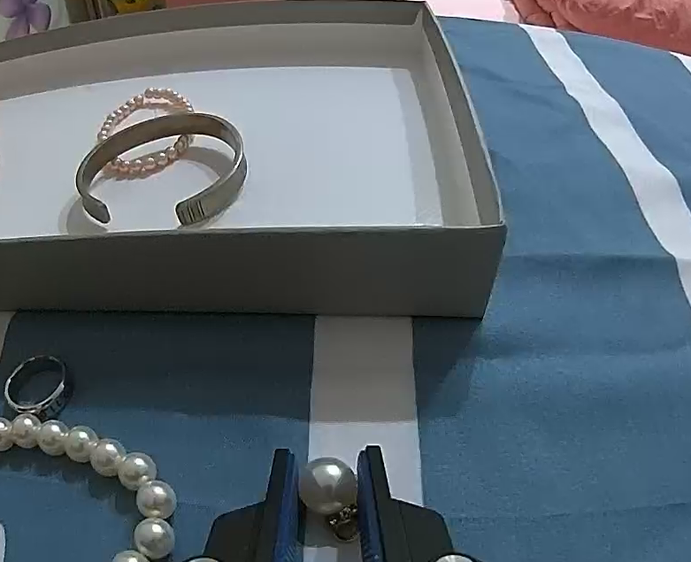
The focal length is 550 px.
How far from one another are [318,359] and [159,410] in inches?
1.80

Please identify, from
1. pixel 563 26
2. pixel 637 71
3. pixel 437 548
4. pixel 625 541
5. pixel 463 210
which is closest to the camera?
pixel 437 548

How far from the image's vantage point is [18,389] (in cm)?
14.0

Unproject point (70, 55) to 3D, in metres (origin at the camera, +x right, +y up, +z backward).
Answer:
(-0.168, 0.144, -0.289)

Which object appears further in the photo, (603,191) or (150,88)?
(150,88)

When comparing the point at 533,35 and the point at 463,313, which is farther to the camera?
the point at 533,35

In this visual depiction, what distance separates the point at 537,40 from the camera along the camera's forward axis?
332 mm

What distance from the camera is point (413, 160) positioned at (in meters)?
0.216

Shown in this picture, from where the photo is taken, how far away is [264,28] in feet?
0.940

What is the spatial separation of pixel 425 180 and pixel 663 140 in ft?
0.477

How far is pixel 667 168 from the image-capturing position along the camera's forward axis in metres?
0.225

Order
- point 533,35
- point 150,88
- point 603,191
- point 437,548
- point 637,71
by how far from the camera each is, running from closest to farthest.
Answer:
point 437,548, point 603,191, point 150,88, point 637,71, point 533,35

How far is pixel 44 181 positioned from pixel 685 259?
26.8cm

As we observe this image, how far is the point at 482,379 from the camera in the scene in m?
0.144

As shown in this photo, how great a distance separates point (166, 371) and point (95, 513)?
4.5cm

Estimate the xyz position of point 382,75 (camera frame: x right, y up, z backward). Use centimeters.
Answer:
(2.0, 10.8, -27.4)

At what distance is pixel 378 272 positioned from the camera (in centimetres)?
14.3

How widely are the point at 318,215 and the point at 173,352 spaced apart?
7.2 centimetres

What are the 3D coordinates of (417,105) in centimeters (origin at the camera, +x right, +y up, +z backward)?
(3.4, 8.3, -24.9)

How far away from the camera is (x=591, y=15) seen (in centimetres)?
92.2

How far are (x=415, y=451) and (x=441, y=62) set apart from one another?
0.577 feet

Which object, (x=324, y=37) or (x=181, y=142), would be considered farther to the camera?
(x=324, y=37)

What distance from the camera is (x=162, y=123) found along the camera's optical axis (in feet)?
0.716
